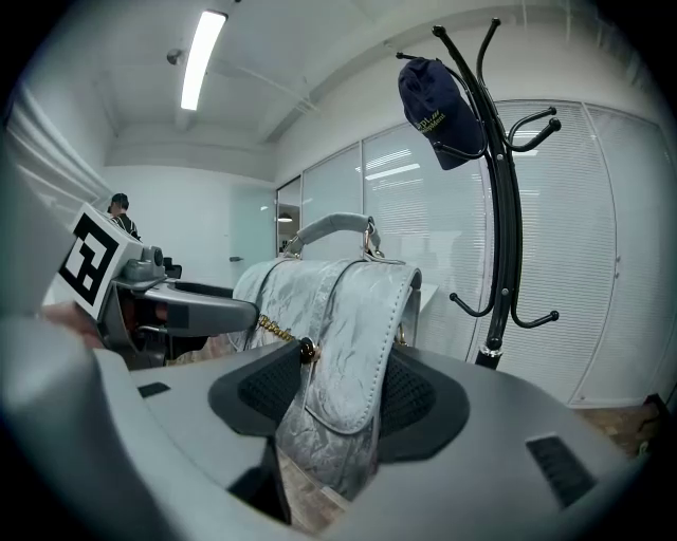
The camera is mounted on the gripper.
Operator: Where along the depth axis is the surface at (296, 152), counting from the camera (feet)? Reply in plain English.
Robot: The camera's distance to the surface at (296, 152) comes out to 7.2 feet.
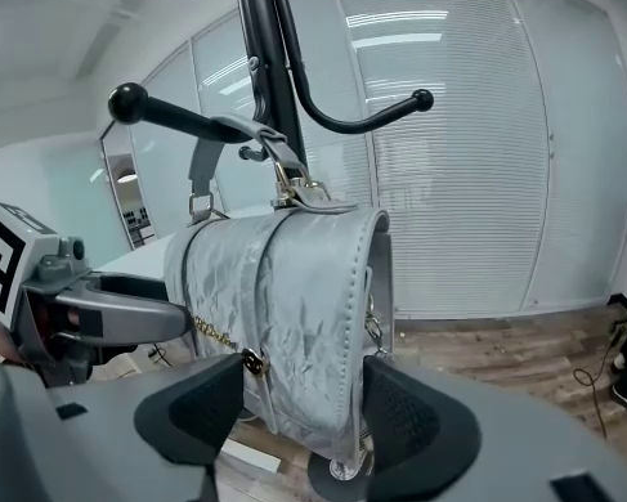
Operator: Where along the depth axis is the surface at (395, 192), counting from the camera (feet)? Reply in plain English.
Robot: The camera's distance to the surface at (395, 192) comes out to 3.4 feet.
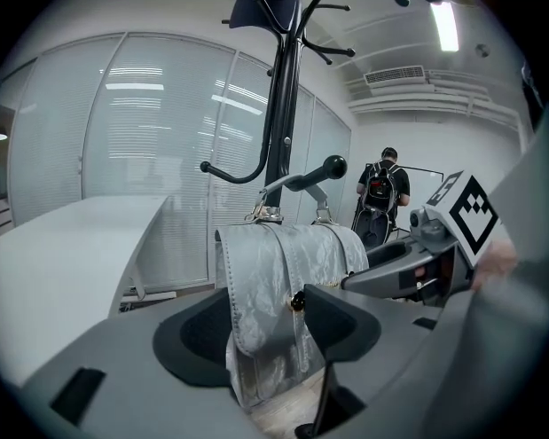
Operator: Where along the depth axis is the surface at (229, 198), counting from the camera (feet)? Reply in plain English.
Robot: The camera's distance to the surface at (229, 198) comes out to 3.8 feet.
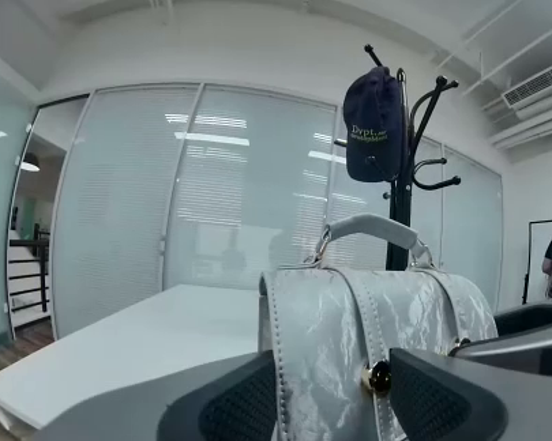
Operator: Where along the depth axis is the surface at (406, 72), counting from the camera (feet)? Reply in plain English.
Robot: The camera's distance to the surface at (406, 72) comes out to 5.3 feet.
